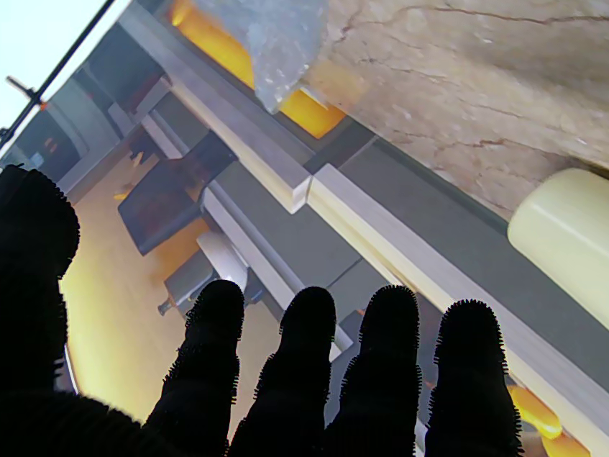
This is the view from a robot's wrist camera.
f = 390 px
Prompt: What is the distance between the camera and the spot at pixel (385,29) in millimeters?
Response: 366

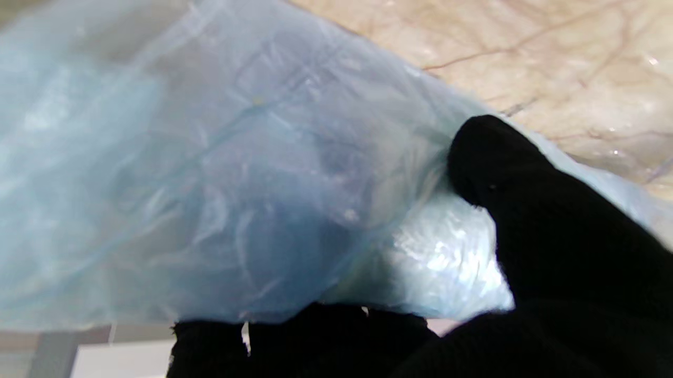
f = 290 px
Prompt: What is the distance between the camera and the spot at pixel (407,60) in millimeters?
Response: 92

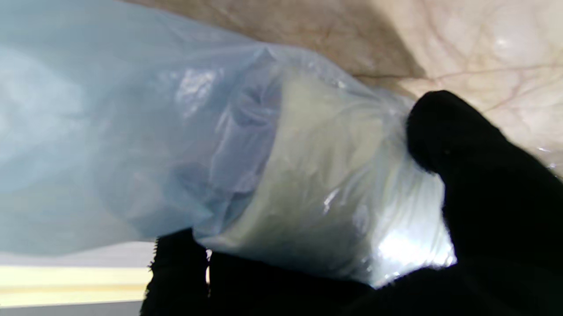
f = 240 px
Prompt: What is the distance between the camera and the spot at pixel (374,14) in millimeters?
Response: 74

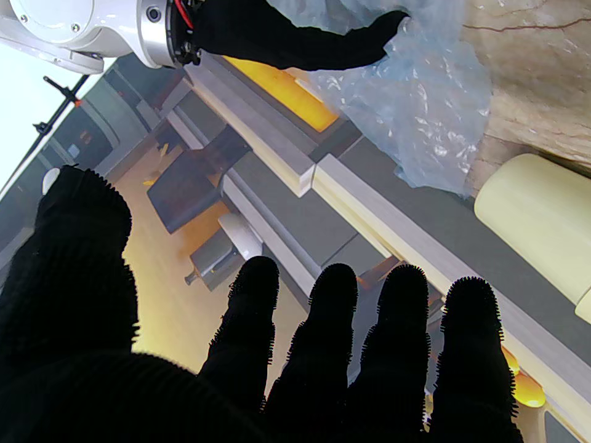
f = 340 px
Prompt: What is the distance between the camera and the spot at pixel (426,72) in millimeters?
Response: 325

